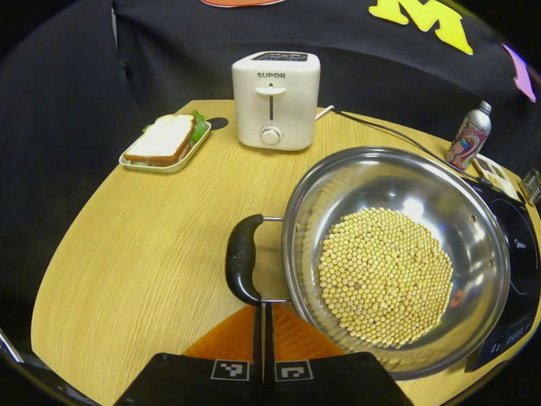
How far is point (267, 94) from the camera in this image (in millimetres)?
234

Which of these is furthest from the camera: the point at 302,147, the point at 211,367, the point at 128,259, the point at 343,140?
the point at 343,140

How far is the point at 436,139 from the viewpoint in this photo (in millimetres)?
393

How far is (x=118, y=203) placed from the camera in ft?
0.834

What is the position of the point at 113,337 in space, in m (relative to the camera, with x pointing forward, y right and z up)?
(0.134, -0.164, -0.155)

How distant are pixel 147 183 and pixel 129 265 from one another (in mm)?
143

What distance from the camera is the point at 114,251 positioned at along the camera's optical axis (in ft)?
0.669

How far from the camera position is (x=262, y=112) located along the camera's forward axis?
263mm

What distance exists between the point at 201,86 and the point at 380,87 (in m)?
0.485

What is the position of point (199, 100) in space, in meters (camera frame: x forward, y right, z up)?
(0.528, -0.202, 0.336)

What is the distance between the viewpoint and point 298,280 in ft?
0.475

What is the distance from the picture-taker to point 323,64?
430 millimetres

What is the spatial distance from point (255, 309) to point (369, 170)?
0.200 m

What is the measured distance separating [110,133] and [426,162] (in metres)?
0.707

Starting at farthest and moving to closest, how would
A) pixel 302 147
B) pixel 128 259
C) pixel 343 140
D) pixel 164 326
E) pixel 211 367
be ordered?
pixel 343 140, pixel 302 147, pixel 128 259, pixel 164 326, pixel 211 367

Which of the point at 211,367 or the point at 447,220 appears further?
the point at 447,220

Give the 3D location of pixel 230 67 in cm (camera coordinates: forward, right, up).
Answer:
(44.8, -10.1, 40.1)

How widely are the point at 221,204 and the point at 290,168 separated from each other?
11.4cm

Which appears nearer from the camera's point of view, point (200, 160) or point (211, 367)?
point (211, 367)

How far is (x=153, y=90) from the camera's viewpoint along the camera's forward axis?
0.480 meters

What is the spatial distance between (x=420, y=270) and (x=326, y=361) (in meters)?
0.195

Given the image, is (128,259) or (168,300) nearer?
(168,300)

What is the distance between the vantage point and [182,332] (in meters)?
0.153
